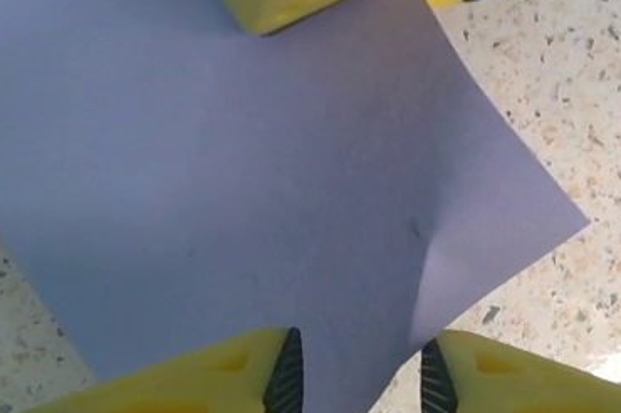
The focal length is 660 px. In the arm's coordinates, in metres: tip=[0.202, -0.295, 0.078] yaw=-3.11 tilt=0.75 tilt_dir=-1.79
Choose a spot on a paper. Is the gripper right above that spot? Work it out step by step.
Paper: pixel (193, 182)
Spot straight below the gripper: (303, 331)
Gap right in the image ≈ -0.028 m
Gap up in the image ≈ 0.034 m
Image right, in the arm's axes = (cos(yaw), sin(yaw)) = (cos(-3.11), sin(-3.11)) = (-1.000, -0.032)
Image up, in the arm's axes = (-sin(yaw), cos(yaw)) = (0.032, -1.000)
Move = gap right * image right + gap up * image up = -0.028 * (-1.000, -0.032) + 0.034 * (0.032, -1.000) = (0.029, -0.033) m
Goal = tip + move = (0.202, -0.295) + (0.029, -0.033) = (0.231, -0.328) m
Distance to move = sqrt(0.029^2 + (-0.033)^2) = 0.044 m
Lined up (within 0.02 m)? 0.044 >= 0.02, so no
